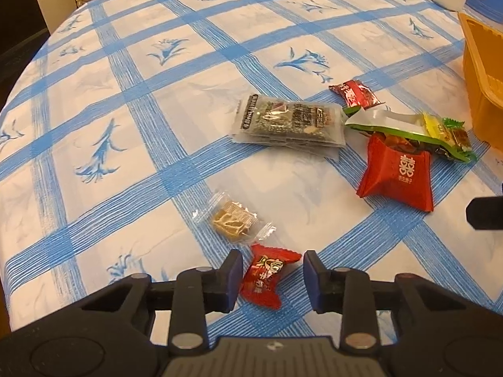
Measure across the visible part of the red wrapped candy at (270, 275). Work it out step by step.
True size ~ 3.6 cm
Edge pixels: (262, 307), (277, 248)
Size in pixels = sqrt((277 - 262)**2 + (307 - 248)**2) = 61 px
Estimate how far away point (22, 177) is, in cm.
20.4
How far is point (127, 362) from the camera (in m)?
0.048
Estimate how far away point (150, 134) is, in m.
0.233
